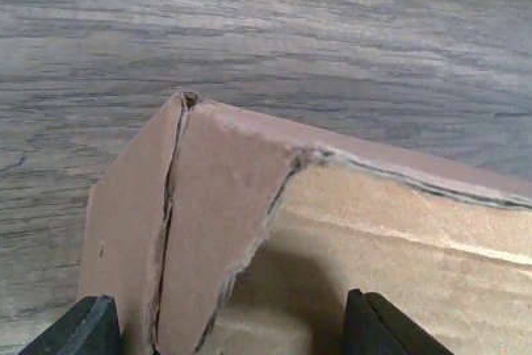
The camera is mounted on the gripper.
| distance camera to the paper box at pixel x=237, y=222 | 3 inches |
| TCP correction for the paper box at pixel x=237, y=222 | right by 0 inches and up by 1 inch |
